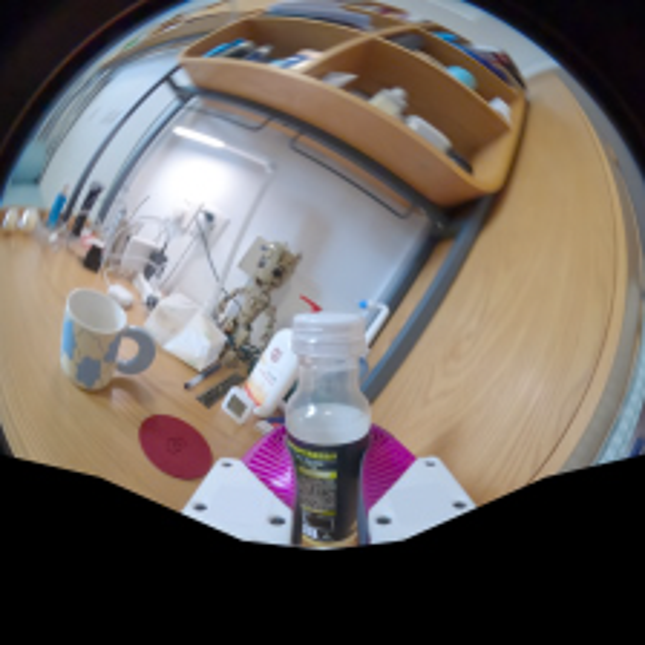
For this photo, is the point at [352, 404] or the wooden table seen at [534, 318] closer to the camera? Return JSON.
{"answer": "point at [352, 404]"}

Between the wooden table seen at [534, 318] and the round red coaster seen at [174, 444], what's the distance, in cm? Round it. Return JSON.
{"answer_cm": 41}

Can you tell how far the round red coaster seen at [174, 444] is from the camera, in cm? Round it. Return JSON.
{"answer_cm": 21}

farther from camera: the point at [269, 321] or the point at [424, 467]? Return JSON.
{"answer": "point at [269, 321]"}

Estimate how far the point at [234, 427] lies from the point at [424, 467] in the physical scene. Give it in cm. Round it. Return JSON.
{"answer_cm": 29}

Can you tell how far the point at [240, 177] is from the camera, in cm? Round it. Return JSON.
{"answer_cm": 54}

